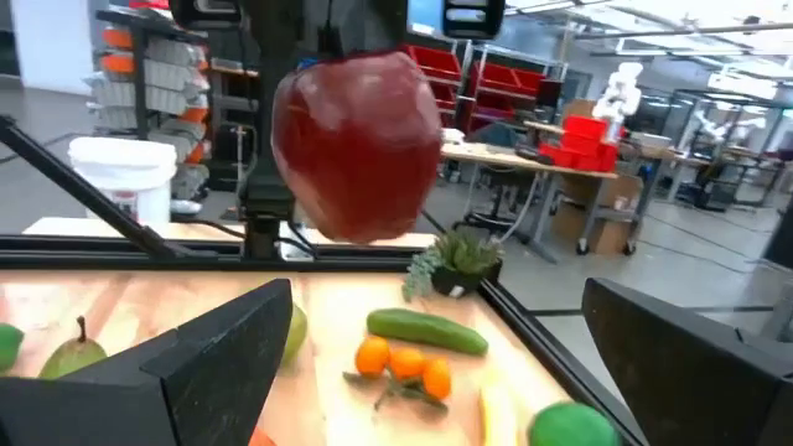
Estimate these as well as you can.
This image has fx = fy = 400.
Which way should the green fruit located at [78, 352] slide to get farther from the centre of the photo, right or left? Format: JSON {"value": "left"}
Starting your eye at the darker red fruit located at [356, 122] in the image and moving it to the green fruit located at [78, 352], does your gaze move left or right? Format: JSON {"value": "left"}
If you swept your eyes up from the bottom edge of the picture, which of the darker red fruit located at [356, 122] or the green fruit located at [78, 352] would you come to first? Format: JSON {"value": "the green fruit"}
